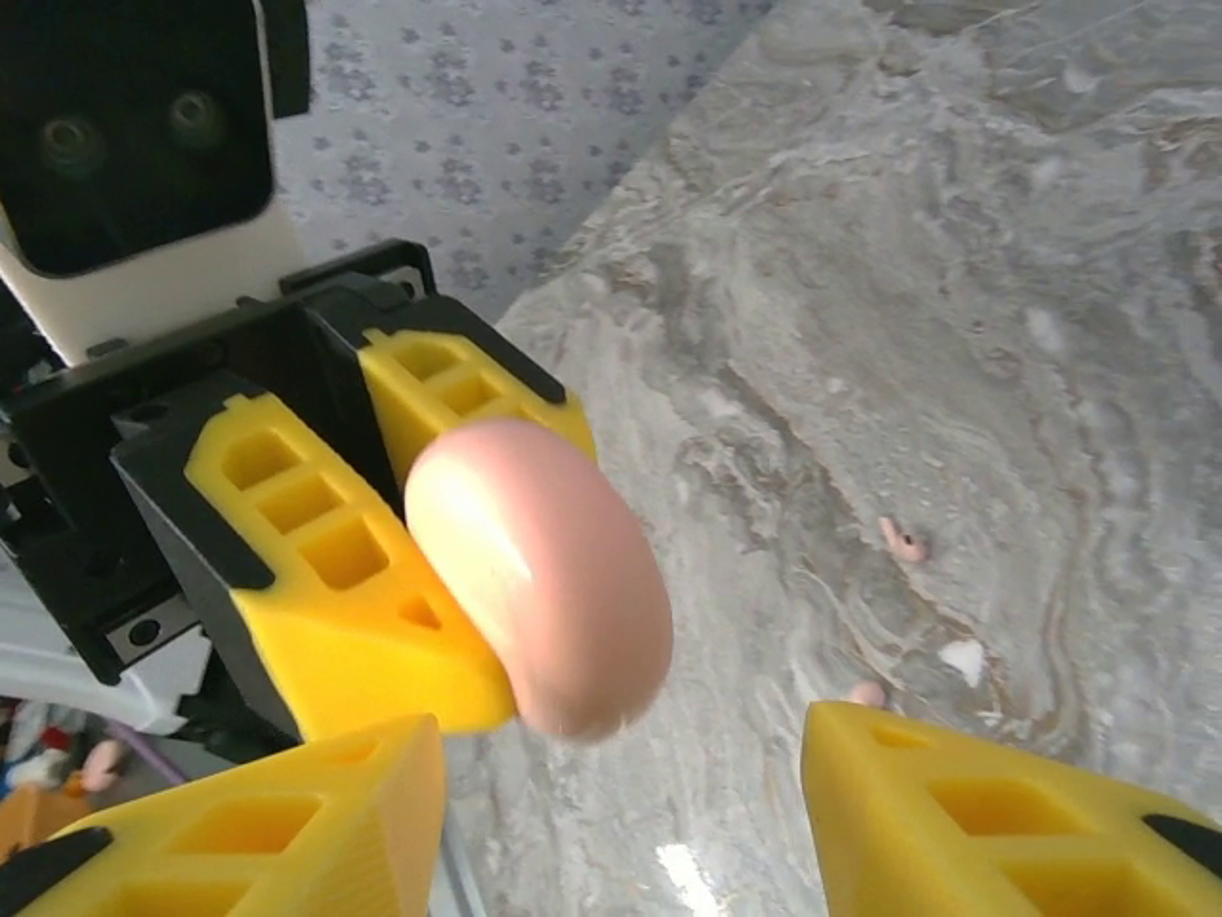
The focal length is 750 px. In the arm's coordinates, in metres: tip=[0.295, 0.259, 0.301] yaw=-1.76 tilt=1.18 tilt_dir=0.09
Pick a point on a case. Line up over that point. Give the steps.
Case: at (545, 574)
Where the gripper would land: (622, 741)
Gap right in the picture ≈ 0.005 m (as if seen from straight overhead; perspective puts the point's pixel left of the landing spot)
Gap up in the picture ≈ 0.011 m
Picture right, in the arm's axes = (cos(yaw), sin(yaw)) = (cos(-1.76), sin(-1.76)) = (-0.188, -0.982)
Picture up, in the arm's axes = (-sin(yaw), cos(yaw)) = (0.982, -0.188)
Move = gap right * picture right + gap up * picture up = 0.005 * (-0.188, -0.982) + 0.011 * (0.982, -0.188) = (0.010, -0.007) m
Target = tip + move = (0.295, 0.259) + (0.010, -0.007) = (0.305, 0.252) m
Length of the move = sqrt(0.010^2 + (-0.007)^2) = 0.012 m
Lined up before the move (within 0.02 m)? 0.012 < 0.02, so yes
